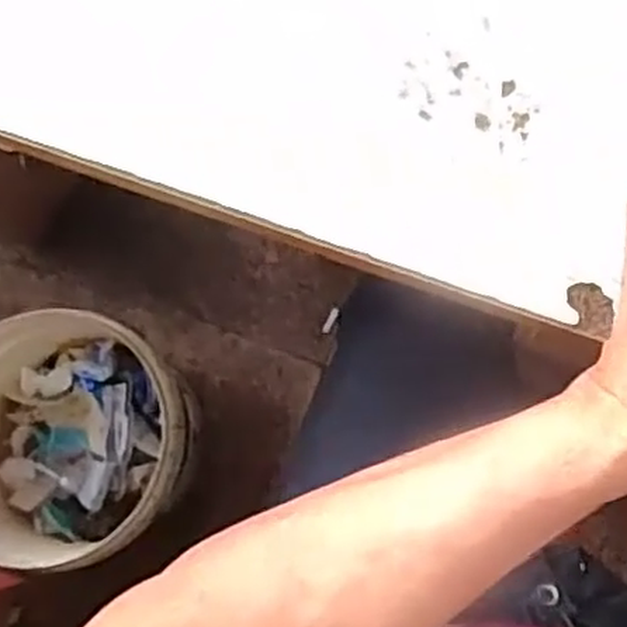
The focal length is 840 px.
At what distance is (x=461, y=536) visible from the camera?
0.30 metres

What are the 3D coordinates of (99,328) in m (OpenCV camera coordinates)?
(-0.229, 0.015, 0.937)

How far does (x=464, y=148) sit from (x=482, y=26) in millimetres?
61

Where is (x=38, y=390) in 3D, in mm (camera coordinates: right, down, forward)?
(-329, 92, 1055)

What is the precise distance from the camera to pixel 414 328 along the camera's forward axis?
0.58 m

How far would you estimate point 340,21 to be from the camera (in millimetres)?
392

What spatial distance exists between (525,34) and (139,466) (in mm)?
773

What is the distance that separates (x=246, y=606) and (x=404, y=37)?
0.831ft

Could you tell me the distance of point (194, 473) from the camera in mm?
1124

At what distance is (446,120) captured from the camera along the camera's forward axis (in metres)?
0.37

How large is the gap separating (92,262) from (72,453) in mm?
263

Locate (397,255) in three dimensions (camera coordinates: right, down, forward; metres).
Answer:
(0.037, -0.026, 0.364)

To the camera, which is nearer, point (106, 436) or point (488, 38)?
point (488, 38)

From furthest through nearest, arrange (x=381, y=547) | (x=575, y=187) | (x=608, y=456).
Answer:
(x=575, y=187) → (x=381, y=547) → (x=608, y=456)

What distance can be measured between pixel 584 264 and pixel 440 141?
0.276ft

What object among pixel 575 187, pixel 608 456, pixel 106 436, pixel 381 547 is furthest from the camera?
pixel 106 436

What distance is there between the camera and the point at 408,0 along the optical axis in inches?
15.09

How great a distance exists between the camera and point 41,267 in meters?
1.17

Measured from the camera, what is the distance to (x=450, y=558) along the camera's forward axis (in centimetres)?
30.5

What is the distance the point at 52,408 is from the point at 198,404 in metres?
0.18

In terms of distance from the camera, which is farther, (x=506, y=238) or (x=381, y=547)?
(x=506, y=238)

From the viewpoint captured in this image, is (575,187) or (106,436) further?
(106,436)

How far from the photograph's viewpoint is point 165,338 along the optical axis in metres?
1.11
